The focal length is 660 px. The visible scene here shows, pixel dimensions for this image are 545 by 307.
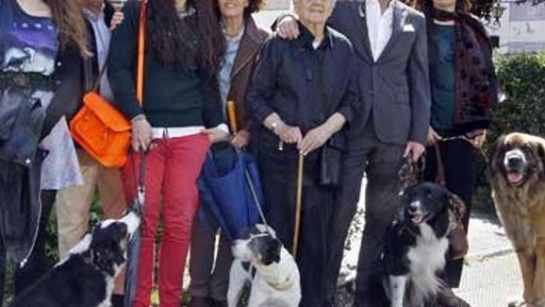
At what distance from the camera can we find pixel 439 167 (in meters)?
4.61

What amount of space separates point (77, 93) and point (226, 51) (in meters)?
0.96

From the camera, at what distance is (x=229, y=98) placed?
418cm

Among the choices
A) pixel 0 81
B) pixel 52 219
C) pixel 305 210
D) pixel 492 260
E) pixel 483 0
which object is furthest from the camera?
pixel 483 0

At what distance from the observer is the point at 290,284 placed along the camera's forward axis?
377 cm

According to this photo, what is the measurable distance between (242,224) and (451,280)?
67.1 inches

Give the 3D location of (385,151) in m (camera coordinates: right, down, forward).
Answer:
(0.71, -0.01, 4.15)

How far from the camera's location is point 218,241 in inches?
178

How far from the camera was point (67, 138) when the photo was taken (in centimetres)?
364

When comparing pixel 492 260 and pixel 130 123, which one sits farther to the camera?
pixel 492 260

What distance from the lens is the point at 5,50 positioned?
10.9 feet

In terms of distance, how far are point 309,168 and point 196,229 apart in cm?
91

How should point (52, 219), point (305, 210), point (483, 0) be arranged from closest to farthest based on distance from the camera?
point (305, 210) < point (52, 219) < point (483, 0)

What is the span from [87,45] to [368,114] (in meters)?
1.69

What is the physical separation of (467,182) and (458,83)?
0.71 m

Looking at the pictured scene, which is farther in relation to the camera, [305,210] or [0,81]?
[305,210]

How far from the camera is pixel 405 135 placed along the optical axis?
162 inches

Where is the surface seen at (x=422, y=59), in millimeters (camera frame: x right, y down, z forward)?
(953, -597, 4170)

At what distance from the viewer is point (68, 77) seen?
3569 mm

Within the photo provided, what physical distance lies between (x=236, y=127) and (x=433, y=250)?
148cm

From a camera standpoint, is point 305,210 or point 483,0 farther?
point 483,0

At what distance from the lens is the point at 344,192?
13.4ft

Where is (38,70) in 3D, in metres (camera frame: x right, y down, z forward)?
(-1.19, -0.42, 3.42)
